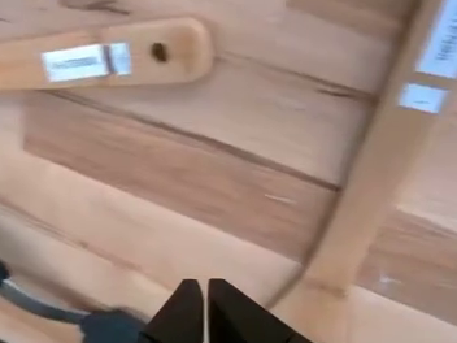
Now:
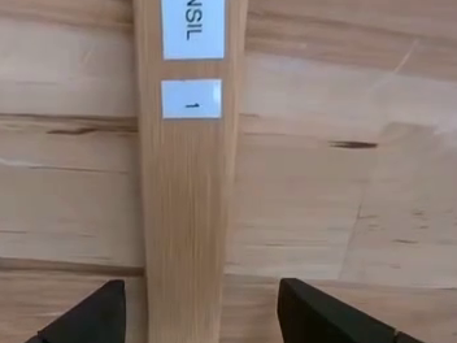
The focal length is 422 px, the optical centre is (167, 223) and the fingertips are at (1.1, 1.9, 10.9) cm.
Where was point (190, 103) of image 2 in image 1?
[421, 100]
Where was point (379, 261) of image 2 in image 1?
out of view
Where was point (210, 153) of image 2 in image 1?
[419, 134]
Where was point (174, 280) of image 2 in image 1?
[360, 200]
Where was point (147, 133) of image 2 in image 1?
[384, 110]
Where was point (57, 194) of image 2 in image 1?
[306, 128]
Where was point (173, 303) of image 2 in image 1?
[352, 215]
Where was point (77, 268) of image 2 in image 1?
[297, 174]
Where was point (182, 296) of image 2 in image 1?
[360, 212]
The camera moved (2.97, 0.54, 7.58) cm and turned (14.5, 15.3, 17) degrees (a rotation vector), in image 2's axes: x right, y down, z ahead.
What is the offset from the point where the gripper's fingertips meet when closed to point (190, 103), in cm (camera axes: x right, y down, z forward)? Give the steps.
Match in image 1: (421, 100)
Lens distortion: small
With the camera's turn undone = (421, 100) rotated by (-14.5, -15.3, -17) degrees = (254, 173)
Parallax in y = 173 - 103 = 70 px
Pixels from centre = 173 - 223 = -50 px
Depth = (focal length * move down - pixels from centre * move ahead) / parallax = (422 * 0.54 - (-50) * 7.58) / 70 = (227.88 - (-379)) / 70 = 606.88 / 70 = 8.7 cm
Right of the camera = (x - centre x) * depth / focal length = (190 - 167) * 8.7 / 422 = 0.5 cm
Down from the camera = (y - centre y) * depth / focal length = (103 - 223) * 8.7 / 422 = -2.5 cm
From the fingertips = (right, down, depth) - fingertips = (0.5, -2.5, 8.7) - (1.1, 1.9, 10.9) = (-0.6, -4.4, -2.2) cm
Would the fingertips close on that exact spot? no
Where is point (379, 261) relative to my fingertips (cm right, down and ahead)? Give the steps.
Match in image 1: out of view, so can't triangulate
Depth ≈ 11.7 cm
Right of the camera = (x - centre x) * depth / focal length = (379 - 167) * 11.7 / 422 = 5.9 cm
Down from the camera = (y - centre y) * depth / focal length = (261 - 223) * 11.7 / 422 = 1.1 cm
From the fingertips = (right, down, depth) - fingertips = (5.9, 1.1, 11.7) - (1.1, 1.9, 10.9) = (4.8, -0.8, 0.8) cm
Would the fingertips close on that exact spot? maybe
